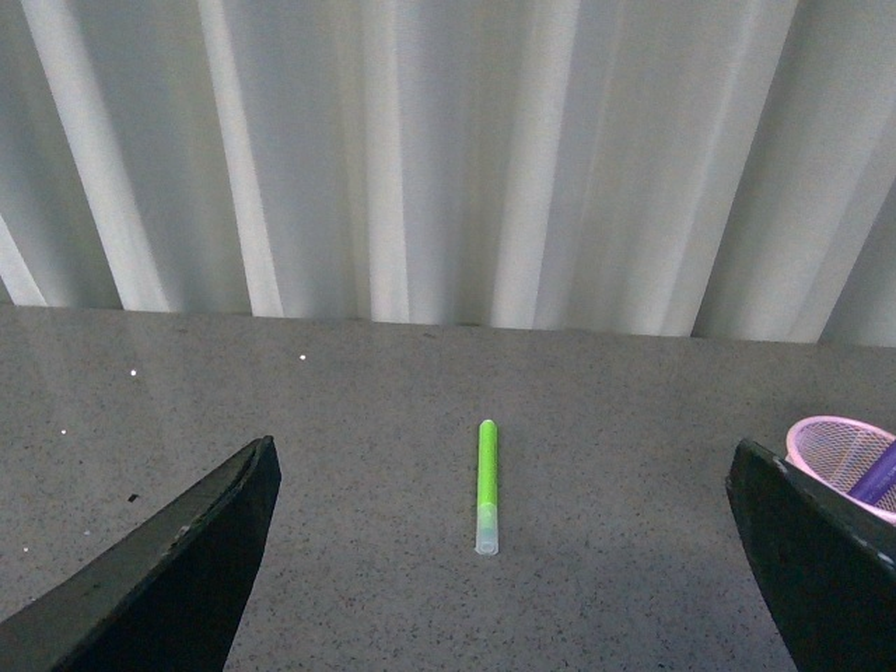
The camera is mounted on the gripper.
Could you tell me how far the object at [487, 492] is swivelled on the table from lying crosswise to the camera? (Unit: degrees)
Around 86 deg

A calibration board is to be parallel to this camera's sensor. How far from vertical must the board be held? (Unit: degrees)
Around 31 deg

